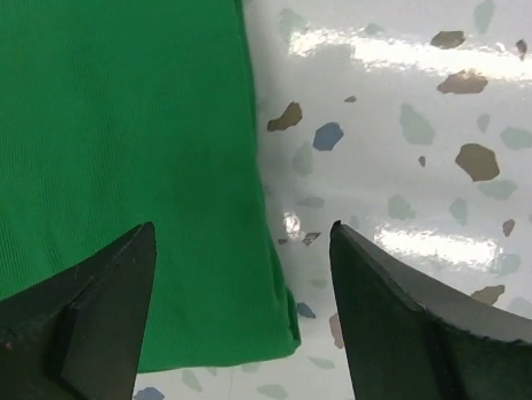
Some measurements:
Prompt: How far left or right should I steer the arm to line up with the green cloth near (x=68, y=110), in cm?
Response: 8.7 centimeters to the left

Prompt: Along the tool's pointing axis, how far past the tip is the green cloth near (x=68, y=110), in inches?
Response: 3.5 inches

